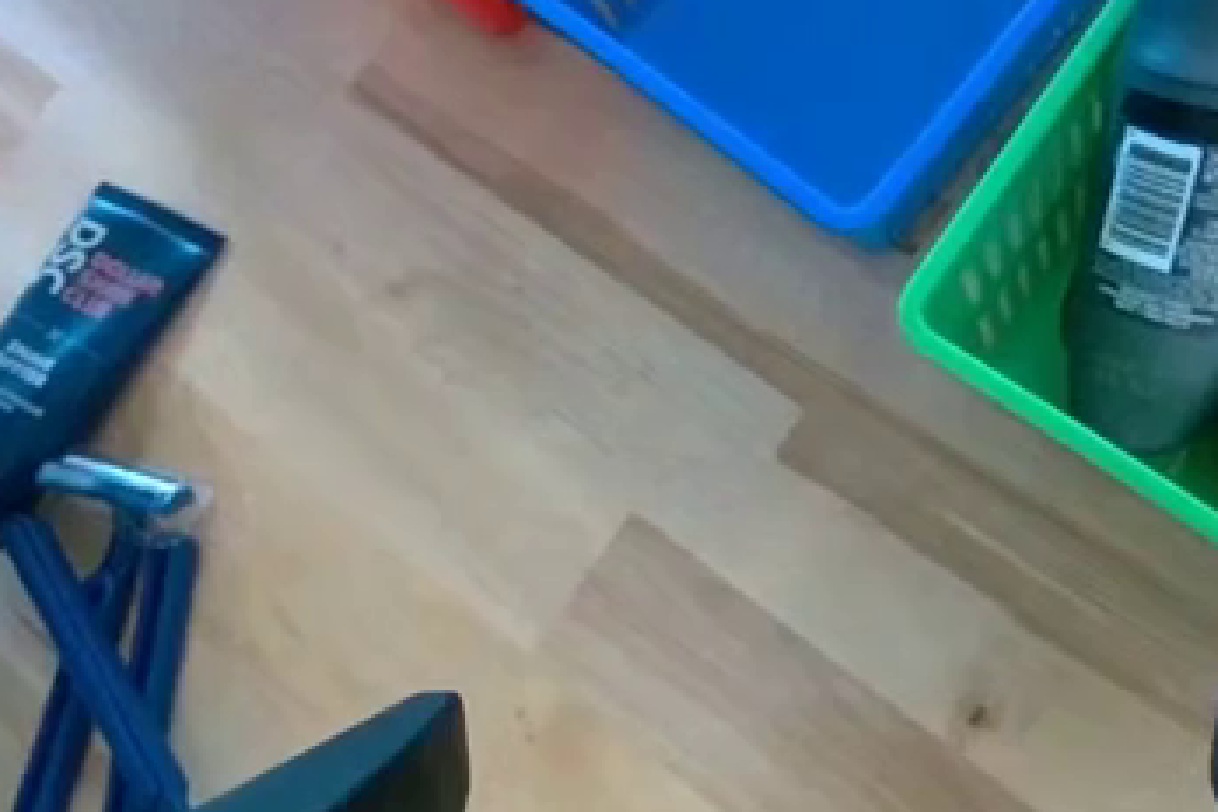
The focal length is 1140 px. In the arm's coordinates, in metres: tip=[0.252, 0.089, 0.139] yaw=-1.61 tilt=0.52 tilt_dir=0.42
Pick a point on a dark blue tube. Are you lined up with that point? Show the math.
Dark blue tube: at (64, 302)
Where the gripper would land: (975, 711)
Offset right in the image ≈ -0.234 m
Offset up in the image ≈ 0.105 m
Image right, in the arm's axes = (cos(yaw), sin(yaw)) = (cos(-1.61), sin(-1.61)) = (-0.039, -0.999)
Image up, in the arm's axes = (-sin(yaw), cos(yaw)) = (0.999, -0.039)
Move = offset right × image right + offset up × image up = -0.234 × (-0.039, -0.999) + 0.105 × (0.999, -0.039) = (0.114, 0.230) m
Target = tip + move = (0.252, 0.089) + (0.114, 0.230) = (0.366, 0.319) m
Length of the move = √(0.114² + 0.230²) = 0.257 m
Lined up (within 0.02 m)? 0.257 ≥ 0.02, so no
